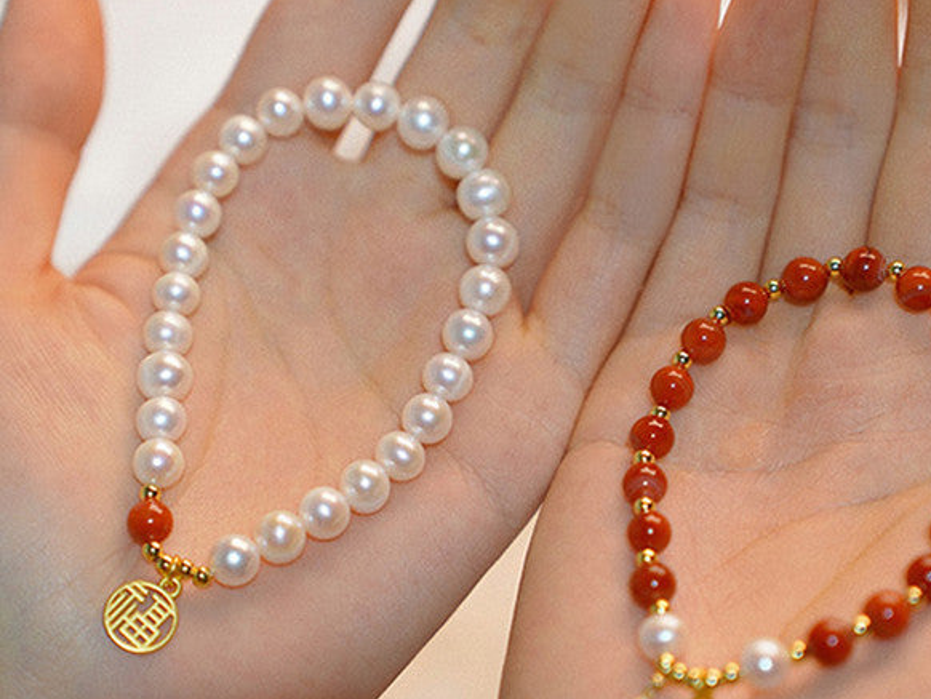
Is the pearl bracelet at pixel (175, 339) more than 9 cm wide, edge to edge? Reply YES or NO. NO.
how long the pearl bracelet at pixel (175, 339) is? 8.9 cm.
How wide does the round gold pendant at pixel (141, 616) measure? 1.1 cm.
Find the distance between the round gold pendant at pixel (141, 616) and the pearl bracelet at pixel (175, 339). 4.0 cm.
